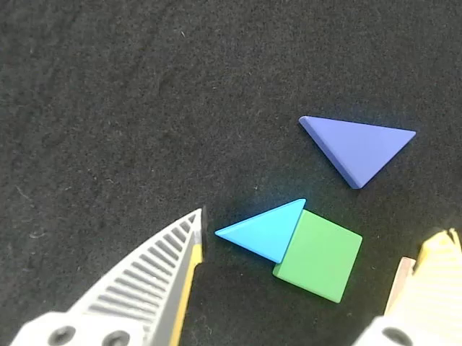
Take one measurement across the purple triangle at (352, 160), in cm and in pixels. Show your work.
Physical size ≈ 3.2 cm
Endpoints: (349, 185), (357, 123)
Size in the image = √((357 - 349)² + (185 - 123)²) = 63 px
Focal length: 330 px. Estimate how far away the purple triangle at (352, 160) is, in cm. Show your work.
Distance from the camera = focal length · physical size / size in the image = 330 · 3.2 / 63 = 16.8 cm
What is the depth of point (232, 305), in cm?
15.6
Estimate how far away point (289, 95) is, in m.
0.17
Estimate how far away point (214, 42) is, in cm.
16.5
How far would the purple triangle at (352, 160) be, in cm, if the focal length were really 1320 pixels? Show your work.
Distance from the camera = focal length · physical size / size in the image = 1320 · 3.2 / 63 = 67.0 cm
